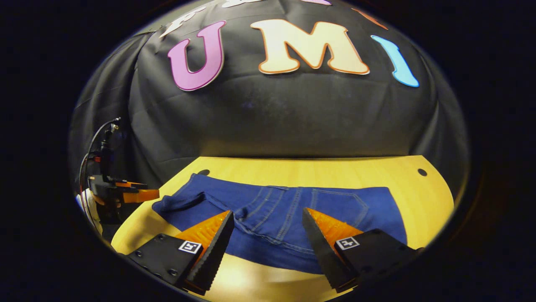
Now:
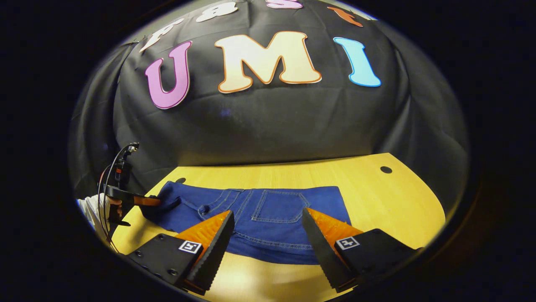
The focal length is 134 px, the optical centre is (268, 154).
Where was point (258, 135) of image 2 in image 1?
[302, 125]
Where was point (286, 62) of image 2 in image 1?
[333, 50]
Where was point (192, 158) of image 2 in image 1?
[218, 147]
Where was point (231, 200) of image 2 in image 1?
[274, 200]
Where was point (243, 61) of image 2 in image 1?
[286, 43]
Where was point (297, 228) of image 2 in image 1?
hidden
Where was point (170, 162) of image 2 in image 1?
[191, 151]
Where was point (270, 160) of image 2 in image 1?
[311, 155]
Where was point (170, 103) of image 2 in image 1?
[198, 83]
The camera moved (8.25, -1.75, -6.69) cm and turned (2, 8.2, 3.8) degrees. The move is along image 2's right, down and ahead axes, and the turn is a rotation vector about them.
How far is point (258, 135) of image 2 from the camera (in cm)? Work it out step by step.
In image 1: (302, 125)
Lens distortion: too large to triangulate
Depth by eye ≈ 51.0 cm
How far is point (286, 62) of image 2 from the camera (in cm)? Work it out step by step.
In image 1: (333, 50)
Lens distortion: too large to triangulate
Depth by eye ≈ 37.0 cm
